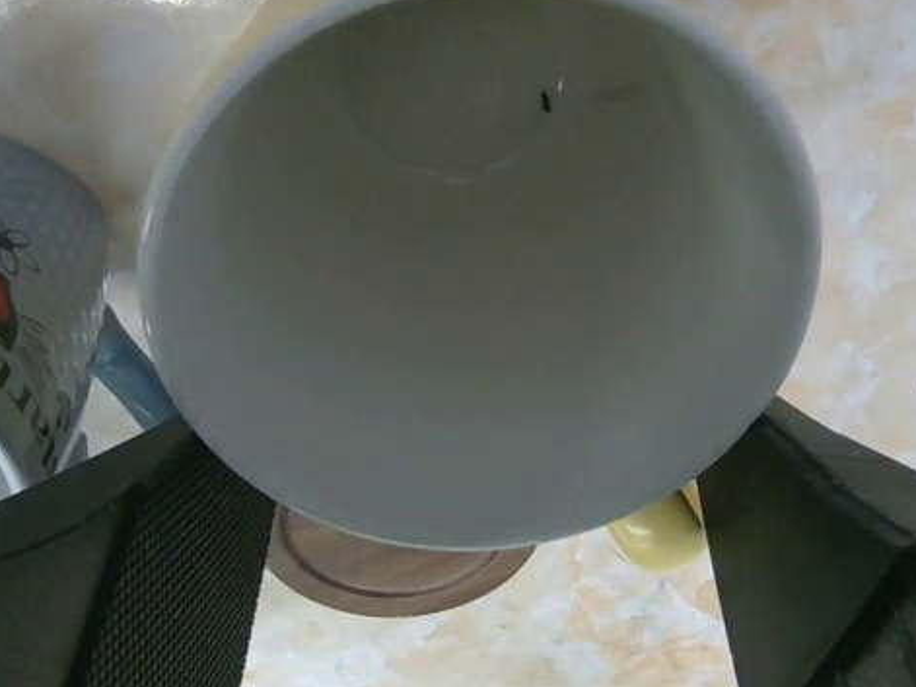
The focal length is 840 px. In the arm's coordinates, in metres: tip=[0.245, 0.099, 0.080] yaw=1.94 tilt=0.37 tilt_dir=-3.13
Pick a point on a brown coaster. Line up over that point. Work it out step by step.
Brown coaster: at (368, 578)
Where the gripper would land: (452, 211)
Offset right in the image ~ -0.030 m
Offset up in the image ~ -0.127 m
Image right, in the arm's axes = (cos(yaw), sin(yaw)) = (cos(1.94), sin(1.94)) = (-0.361, 0.933)
Image up, in the arm's axes = (-sin(yaw), cos(yaw)) = (-0.933, -0.361)
Move = offset right * image right + offset up * image up = -0.030 * (-0.361, 0.933) + (-0.127) * (-0.933, -0.361) = (0.129, 0.018) m
Target = tip + move = (0.245, 0.099) + (0.129, 0.018) = (0.374, 0.117) m
Length of the move = sqrt(0.129**2 + 0.018**2) = 0.130 m
Already lined up (within 0.02 m)? 0.130 >= 0.02, so no
